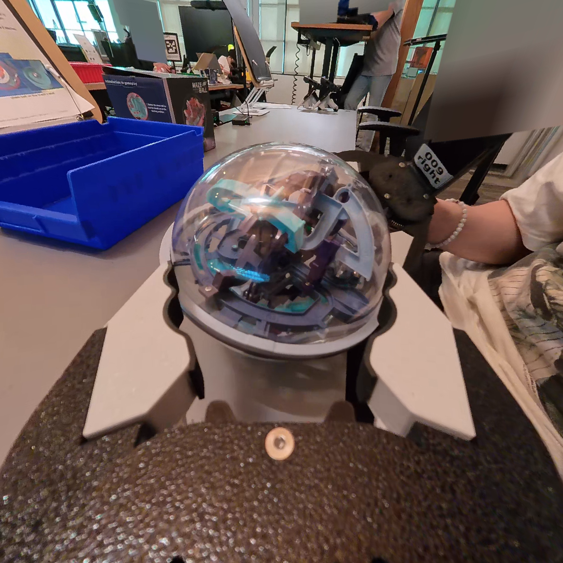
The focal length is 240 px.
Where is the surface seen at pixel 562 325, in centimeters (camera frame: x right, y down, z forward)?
(26.1, 4.1, 21.9)

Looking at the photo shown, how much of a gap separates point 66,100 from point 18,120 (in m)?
0.11

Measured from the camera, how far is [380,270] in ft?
0.44

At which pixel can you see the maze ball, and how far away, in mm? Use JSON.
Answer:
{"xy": [280, 243], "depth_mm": 123}

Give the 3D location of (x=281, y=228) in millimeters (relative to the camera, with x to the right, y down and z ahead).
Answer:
(0, -27, 122)

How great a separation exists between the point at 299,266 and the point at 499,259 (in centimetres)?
37.0

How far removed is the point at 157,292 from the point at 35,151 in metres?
0.47

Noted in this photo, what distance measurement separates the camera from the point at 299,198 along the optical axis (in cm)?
12.6

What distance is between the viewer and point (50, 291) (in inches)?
10.02

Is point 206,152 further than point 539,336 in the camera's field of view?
Yes

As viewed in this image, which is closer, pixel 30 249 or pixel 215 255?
pixel 215 255

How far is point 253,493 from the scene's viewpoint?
0.04 m

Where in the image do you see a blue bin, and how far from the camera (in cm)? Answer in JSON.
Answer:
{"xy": [91, 182], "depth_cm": 26.4}

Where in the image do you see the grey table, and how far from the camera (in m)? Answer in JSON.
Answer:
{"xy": [61, 304], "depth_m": 0.242}

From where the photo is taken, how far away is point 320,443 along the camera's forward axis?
5.0 cm

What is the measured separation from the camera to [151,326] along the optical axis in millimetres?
84

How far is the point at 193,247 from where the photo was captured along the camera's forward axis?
0.13 metres

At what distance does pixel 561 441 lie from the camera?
22.0 cm

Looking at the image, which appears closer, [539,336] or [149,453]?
[149,453]

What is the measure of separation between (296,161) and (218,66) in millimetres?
4775
